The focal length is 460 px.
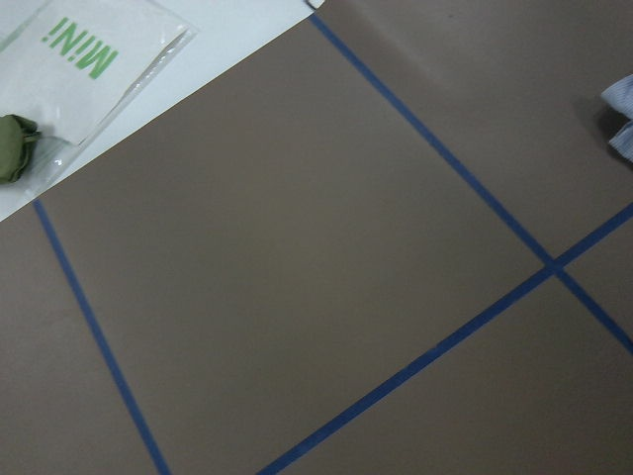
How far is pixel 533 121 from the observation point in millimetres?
472

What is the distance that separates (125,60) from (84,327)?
44.8 centimetres

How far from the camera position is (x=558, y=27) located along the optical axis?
1.647 ft

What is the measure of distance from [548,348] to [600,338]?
0.147ft

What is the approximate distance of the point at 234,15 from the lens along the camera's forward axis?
0.722 meters

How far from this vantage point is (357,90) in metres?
0.519

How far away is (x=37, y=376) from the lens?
47.3cm

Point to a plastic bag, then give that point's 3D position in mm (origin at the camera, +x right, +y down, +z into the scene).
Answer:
(89,48), at (-369, -310, 744)

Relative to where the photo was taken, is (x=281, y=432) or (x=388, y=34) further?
(x=388, y=34)

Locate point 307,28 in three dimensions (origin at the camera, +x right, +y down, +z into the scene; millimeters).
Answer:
(-12, -257, 558)

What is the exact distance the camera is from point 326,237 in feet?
1.540

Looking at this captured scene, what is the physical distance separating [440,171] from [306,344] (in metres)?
0.221

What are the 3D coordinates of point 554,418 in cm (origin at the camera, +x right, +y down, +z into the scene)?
(19.9, 14.9, 38.6)

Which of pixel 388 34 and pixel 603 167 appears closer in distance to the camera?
pixel 603 167

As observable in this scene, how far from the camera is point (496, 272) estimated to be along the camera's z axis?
1.412 ft

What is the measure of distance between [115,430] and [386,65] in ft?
1.563

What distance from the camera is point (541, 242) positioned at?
1.418ft

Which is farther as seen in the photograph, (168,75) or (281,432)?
(168,75)
